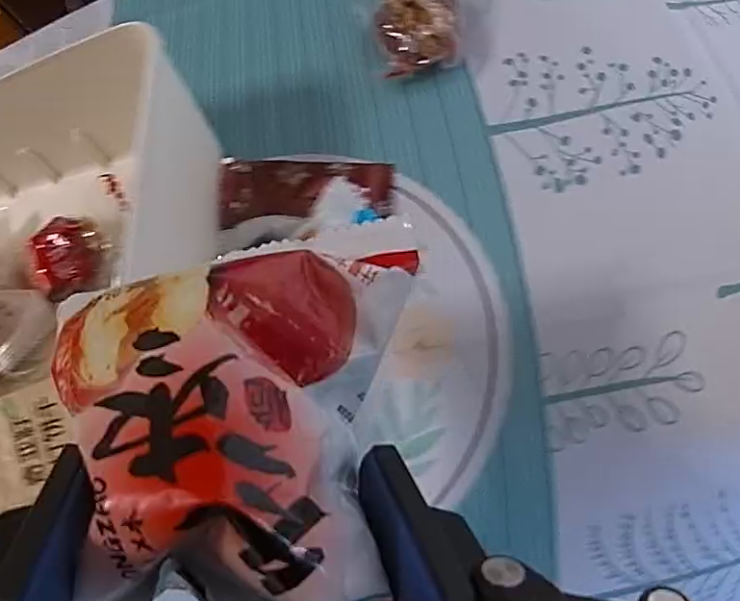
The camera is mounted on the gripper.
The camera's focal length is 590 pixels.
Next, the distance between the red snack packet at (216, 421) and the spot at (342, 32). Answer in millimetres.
Roughly 282 mm.
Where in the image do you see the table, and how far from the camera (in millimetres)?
(708, 314), 222 mm
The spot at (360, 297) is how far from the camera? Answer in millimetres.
Roughly 124 mm.
